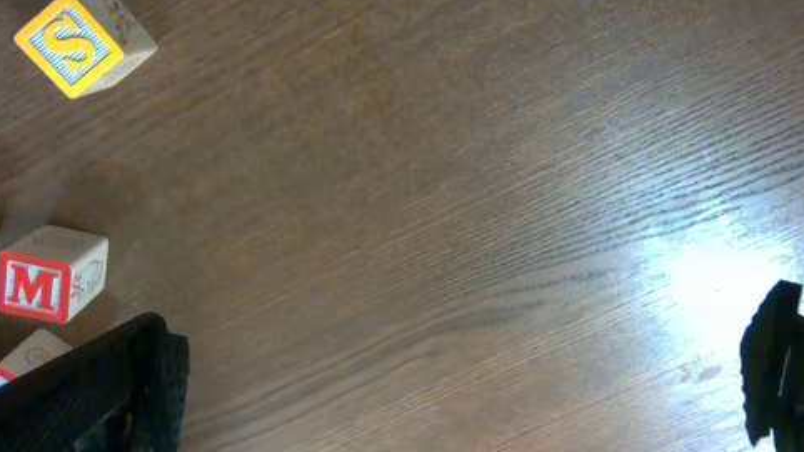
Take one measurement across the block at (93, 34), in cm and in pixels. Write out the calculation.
Real size ≈ 4.1 cm
Edge pixels: (47, 76), (126, 6)
Size in pixels = √((126 − 47)² + (76 − 6)²) = 106 px
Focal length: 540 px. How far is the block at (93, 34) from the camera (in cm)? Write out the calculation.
Depth = focal length × real size / size in pixels = 540 × 4.1 / 106 = 20.9 cm
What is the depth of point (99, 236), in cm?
25.9
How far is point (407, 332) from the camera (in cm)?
28.4
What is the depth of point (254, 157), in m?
0.253
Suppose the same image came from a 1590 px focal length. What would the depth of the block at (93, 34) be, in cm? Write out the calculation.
Depth = focal length × real size / size in pixels = 1590 × 4.1 / 106 = 61.5 cm
